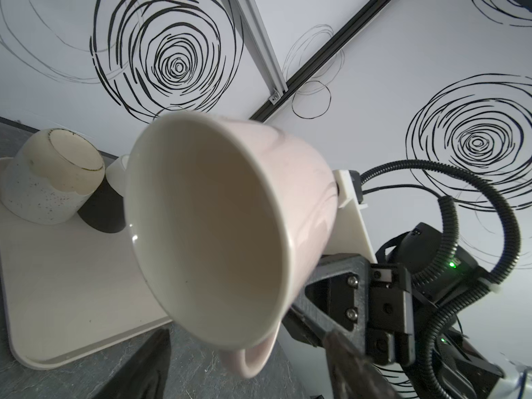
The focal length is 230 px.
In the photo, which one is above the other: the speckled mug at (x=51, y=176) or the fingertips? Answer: The speckled mug at (x=51, y=176)
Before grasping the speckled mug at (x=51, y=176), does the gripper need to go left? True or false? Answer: True
